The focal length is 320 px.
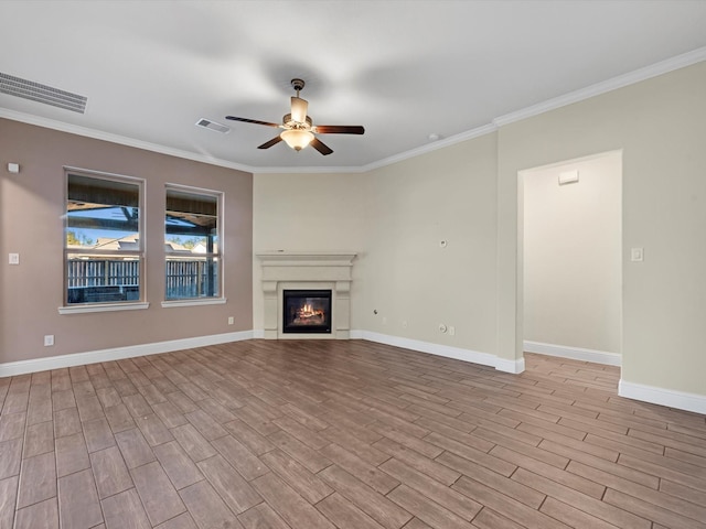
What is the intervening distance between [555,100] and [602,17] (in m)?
1.17

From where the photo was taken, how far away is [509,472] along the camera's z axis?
1.95m

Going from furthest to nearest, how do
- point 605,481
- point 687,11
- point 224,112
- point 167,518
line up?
point 224,112 → point 687,11 → point 605,481 → point 167,518

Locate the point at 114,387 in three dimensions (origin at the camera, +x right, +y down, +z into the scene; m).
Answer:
(-2.48, 1.28, 3.31)

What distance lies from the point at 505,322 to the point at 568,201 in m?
2.13

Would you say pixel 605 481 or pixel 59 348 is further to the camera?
pixel 59 348

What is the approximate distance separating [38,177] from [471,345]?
5.75 metres

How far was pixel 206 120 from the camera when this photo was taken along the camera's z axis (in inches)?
152

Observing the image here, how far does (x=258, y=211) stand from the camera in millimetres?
5676

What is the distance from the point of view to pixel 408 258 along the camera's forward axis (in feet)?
16.6

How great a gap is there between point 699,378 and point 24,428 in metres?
5.49

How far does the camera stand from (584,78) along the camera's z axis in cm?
303

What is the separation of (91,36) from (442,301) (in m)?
4.56

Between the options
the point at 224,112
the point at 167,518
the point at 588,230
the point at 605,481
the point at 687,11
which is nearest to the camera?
the point at 167,518

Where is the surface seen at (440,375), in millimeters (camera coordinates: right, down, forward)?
(1020, 1290, 3717)

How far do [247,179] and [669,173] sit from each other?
5.47 metres

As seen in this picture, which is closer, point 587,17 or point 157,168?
point 587,17

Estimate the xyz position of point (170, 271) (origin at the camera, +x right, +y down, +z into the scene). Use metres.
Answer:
(-2.79, 0.11, 4.89)

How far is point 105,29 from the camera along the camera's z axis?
2396mm

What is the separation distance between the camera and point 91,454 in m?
2.14

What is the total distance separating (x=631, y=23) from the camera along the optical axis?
233cm

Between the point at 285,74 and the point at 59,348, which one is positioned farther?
the point at 59,348

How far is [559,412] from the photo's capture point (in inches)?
109
